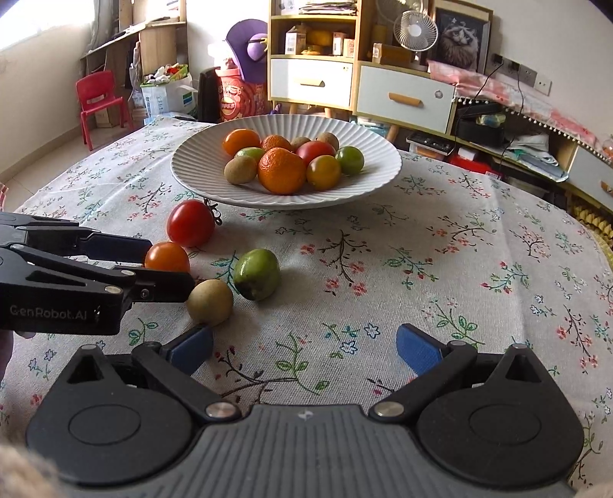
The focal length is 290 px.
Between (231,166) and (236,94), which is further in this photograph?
(236,94)

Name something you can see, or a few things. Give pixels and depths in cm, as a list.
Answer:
- plate (199,172): 22.3 cm
- red chair (96,100): 133.6 cm
- tan fruit (210,303): 14.1 cm

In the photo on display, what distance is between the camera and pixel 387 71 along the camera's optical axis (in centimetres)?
82.7

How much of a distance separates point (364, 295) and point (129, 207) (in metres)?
0.234

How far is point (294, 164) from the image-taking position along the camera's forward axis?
0.713 feet

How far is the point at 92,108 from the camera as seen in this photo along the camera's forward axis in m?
1.228

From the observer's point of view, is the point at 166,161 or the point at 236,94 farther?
the point at 236,94

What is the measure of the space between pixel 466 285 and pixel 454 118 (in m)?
0.950

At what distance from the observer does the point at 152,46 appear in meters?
1.163

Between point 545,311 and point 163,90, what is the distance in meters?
1.699

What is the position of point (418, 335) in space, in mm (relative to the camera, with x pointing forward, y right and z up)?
(112, 49, -32)

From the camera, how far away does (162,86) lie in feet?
3.883

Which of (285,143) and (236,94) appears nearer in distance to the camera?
(285,143)

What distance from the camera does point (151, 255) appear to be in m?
0.163

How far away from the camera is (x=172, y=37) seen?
123.7cm

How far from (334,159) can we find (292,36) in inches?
41.66

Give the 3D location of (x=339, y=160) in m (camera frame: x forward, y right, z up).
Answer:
(0.232, 0.030, 0.085)

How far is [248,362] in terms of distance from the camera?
0.134 meters
